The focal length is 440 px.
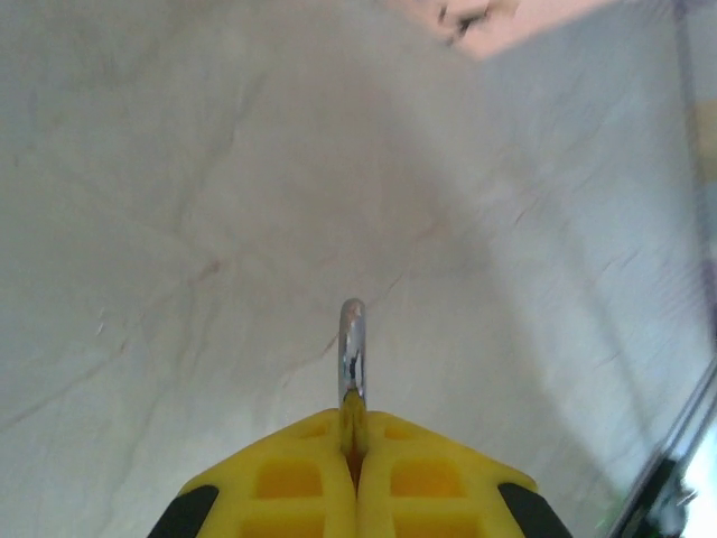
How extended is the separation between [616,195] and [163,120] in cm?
31.6

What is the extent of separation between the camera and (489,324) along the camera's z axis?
0.758 ft

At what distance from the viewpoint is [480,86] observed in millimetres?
224

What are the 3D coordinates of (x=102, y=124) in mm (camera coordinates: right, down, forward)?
(-70, -41, 123)

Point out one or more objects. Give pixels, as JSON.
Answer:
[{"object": "padlock", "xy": [352, 342]}]

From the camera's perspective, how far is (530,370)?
0.26m

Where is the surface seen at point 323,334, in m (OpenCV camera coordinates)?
(-0.011, 0.025, 0.169)

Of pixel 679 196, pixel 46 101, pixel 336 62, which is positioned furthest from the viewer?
pixel 679 196

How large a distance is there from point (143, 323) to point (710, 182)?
575mm

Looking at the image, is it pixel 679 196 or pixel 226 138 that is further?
pixel 679 196

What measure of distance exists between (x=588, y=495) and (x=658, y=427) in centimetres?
12.9

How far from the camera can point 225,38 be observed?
14.4cm

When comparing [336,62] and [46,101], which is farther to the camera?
[336,62]

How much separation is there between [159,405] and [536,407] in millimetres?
214

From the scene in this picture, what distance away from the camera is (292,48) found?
15.9cm

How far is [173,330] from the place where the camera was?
135 millimetres

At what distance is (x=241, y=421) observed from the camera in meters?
0.15

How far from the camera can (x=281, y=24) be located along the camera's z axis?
15.6 cm
